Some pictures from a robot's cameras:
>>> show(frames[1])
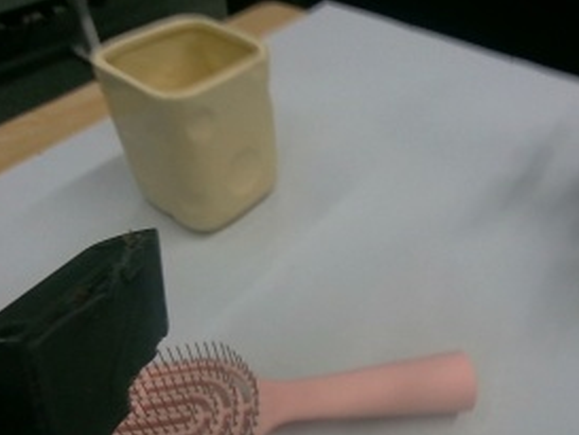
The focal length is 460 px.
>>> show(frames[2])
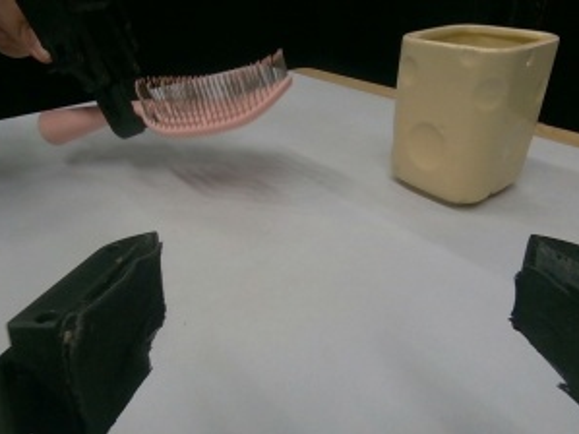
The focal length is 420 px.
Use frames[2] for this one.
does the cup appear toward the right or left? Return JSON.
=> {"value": "right"}
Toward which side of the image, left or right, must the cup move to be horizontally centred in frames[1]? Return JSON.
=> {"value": "right"}
